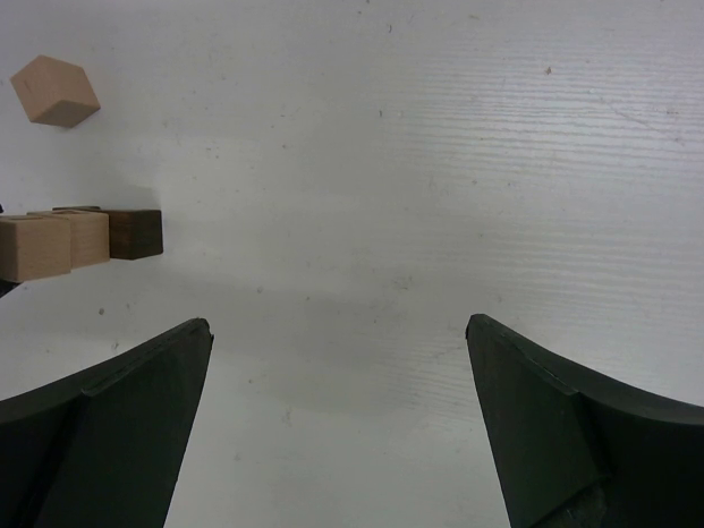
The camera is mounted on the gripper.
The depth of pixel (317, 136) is 25.8 cm.
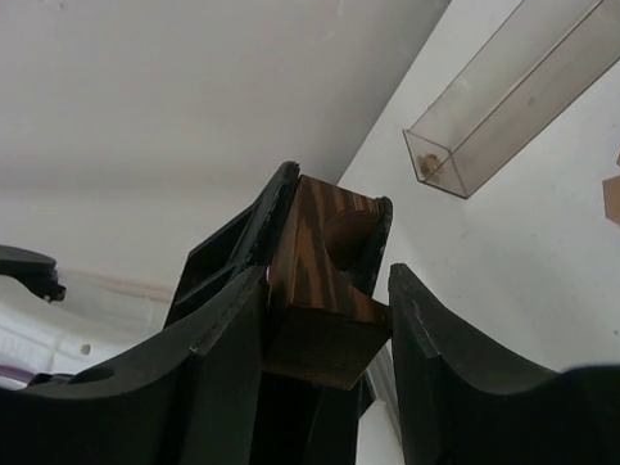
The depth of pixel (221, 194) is 85.5 cm.
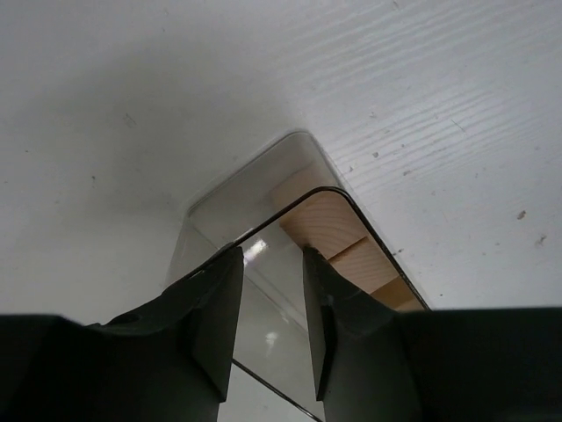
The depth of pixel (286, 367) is 24.5 cm.
